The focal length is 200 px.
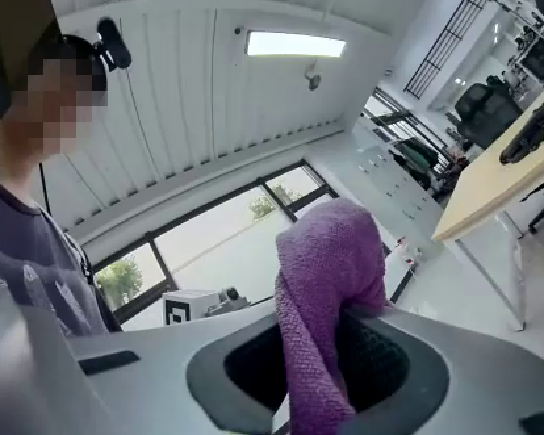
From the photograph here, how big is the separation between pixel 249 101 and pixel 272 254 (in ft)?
6.384

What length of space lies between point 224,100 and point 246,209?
58.45 inches

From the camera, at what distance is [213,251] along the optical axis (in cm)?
260.6

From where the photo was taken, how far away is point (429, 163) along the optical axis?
3.071 m

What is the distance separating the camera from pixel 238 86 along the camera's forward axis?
1981 millimetres

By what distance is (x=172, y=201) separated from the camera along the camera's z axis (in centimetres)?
251.0

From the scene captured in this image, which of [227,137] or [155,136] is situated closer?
[155,136]

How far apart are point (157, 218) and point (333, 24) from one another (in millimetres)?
3104

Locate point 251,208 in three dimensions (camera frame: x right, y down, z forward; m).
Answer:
(-0.300, -0.134, 2.973)

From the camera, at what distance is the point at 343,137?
3.561 m

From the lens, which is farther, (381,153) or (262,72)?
(381,153)

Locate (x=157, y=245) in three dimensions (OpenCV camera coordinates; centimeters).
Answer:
(-150.0, 36.0, 254.7)

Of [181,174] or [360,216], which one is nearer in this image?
[360,216]

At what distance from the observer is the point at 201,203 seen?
9.287ft

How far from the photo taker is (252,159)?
287.0cm

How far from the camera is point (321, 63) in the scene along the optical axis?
7.206ft

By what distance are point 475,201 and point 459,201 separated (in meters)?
0.205

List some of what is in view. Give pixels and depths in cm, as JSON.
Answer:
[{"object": "cloth", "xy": [326, 308], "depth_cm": 8.4}]
